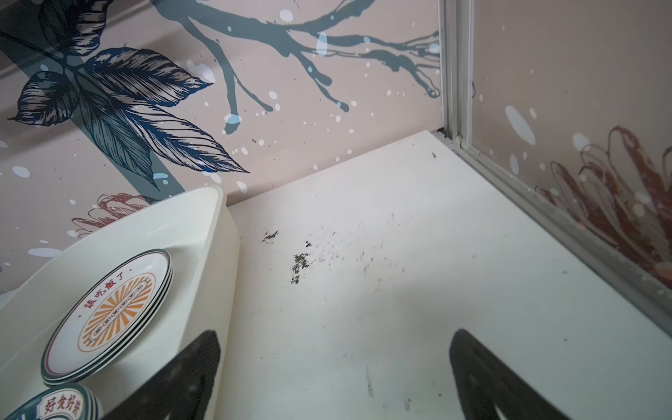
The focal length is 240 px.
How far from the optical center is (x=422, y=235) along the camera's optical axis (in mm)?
298

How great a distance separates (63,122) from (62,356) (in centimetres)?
35.4

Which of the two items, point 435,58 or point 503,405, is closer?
point 503,405

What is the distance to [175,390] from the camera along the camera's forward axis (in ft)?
0.23

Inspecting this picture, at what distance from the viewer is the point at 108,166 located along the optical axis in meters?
0.46

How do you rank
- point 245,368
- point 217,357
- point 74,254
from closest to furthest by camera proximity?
point 217,357 < point 245,368 < point 74,254

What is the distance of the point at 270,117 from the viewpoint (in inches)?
17.61

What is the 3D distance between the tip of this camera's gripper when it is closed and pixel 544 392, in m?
0.18

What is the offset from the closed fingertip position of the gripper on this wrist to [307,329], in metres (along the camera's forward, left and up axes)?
(0.160, 0.029, -0.074)

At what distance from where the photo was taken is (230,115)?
1.435ft

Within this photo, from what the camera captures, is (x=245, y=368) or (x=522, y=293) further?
(x=245, y=368)

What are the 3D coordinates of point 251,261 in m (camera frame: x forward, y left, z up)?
(0.360, 0.128, -0.079)

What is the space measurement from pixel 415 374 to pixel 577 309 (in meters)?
0.14

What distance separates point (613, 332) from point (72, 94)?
728 mm

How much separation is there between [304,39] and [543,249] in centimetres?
42.1

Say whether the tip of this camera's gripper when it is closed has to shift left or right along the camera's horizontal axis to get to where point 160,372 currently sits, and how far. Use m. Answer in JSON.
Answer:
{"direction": "left", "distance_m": 0.051}

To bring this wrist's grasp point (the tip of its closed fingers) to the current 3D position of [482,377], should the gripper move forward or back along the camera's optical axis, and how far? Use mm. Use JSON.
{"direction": "back", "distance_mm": 20}

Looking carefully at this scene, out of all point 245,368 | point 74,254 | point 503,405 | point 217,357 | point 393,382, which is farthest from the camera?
point 74,254

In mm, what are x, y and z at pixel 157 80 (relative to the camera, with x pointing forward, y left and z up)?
(394, 298, 198)

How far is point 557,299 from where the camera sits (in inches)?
8.07

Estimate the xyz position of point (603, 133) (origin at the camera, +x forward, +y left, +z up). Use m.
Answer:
(0.226, -0.257, 0.066)

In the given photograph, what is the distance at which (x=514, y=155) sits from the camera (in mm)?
359

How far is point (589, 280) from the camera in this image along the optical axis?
0.21 metres

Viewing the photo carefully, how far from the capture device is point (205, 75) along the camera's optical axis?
1.306ft

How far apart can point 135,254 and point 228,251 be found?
0.24 meters

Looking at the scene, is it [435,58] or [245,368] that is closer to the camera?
[245,368]

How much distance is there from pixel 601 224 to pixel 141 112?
679mm
